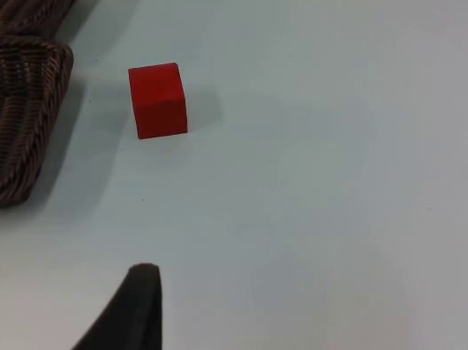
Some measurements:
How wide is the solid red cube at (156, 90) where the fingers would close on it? roughly 1.8 inches
